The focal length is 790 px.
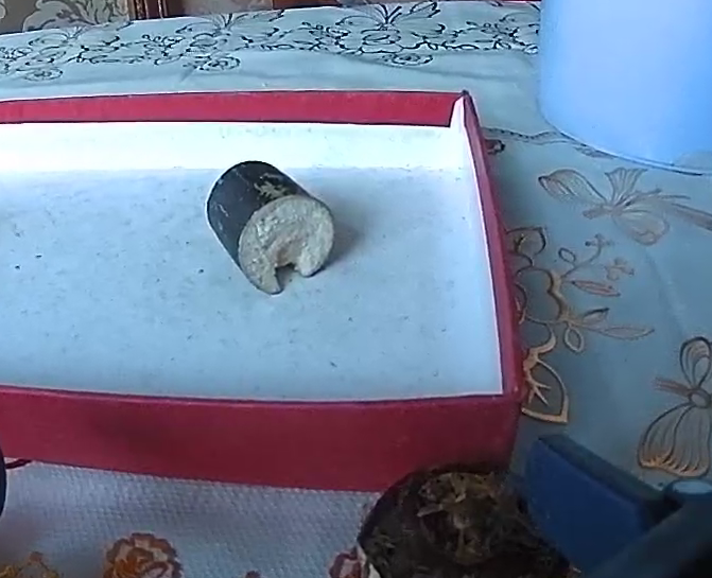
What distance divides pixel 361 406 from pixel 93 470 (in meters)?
0.080

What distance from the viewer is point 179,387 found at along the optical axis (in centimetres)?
22.6

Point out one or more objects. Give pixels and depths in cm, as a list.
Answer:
- tray (97, 421): 18.1 cm

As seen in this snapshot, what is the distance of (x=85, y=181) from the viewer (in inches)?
13.43

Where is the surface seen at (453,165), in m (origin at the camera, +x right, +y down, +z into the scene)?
(0.042, -0.052, 0.337)

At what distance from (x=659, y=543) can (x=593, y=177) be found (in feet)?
0.905

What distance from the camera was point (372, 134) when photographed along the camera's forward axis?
33.6 cm

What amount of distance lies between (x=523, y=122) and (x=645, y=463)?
235 millimetres

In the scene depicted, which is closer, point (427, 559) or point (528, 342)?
point (427, 559)

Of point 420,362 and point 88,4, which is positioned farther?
point 88,4

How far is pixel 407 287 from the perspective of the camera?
10.49 inches

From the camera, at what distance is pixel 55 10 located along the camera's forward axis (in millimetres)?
957

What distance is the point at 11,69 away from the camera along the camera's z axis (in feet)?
1.668

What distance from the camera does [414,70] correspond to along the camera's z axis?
1.500 feet

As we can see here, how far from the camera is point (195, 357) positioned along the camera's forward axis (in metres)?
0.237

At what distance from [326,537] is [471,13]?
49.1cm

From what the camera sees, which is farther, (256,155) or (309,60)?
(309,60)

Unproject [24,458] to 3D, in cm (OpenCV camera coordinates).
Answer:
(-8.9, 4.7, 19.9)
